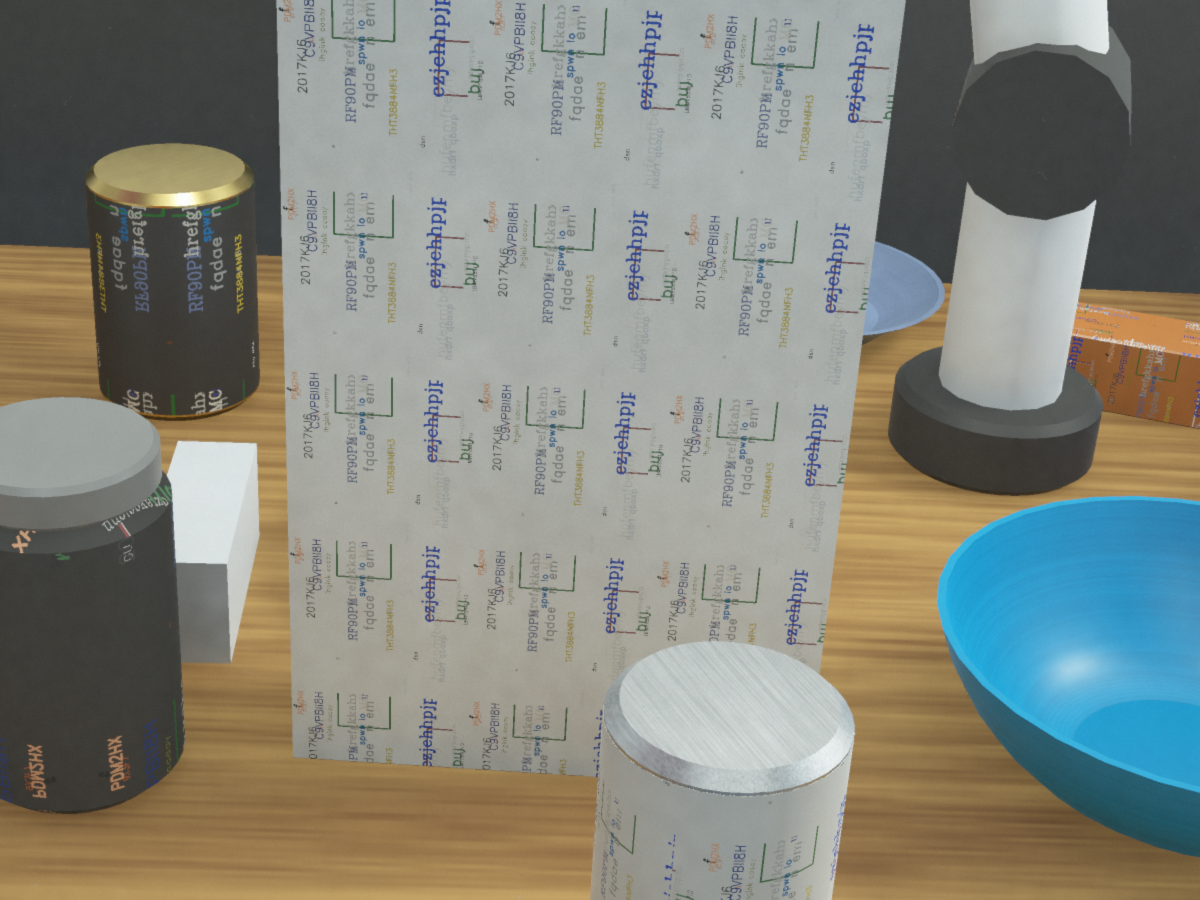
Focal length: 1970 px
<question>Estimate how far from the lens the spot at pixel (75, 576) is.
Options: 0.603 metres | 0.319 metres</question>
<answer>0.603 metres</answer>
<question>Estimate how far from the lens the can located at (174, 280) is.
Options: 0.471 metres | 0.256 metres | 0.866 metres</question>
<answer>0.866 metres</answer>
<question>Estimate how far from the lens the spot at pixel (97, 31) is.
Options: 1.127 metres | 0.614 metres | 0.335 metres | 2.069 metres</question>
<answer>1.127 metres</answer>
